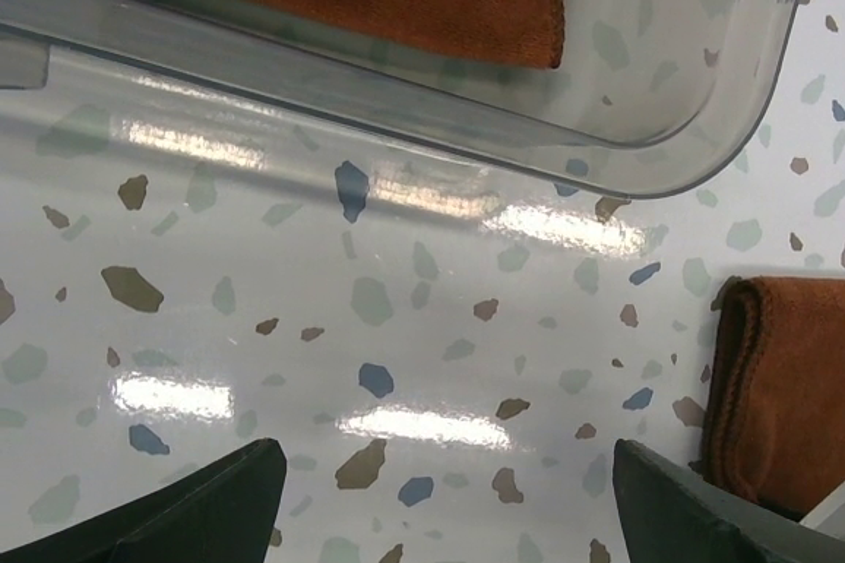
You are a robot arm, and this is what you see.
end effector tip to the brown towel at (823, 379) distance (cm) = 21.5
